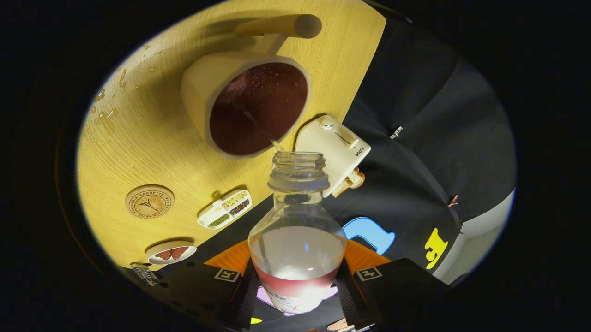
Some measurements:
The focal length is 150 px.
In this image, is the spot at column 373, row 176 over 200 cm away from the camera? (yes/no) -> no
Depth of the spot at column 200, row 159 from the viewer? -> 21.1 cm
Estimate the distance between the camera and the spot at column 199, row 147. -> 19.5 cm
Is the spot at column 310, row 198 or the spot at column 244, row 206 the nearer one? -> the spot at column 310, row 198
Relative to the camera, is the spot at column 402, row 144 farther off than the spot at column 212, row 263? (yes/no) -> yes
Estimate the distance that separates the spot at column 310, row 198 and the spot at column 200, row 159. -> 21.4 cm
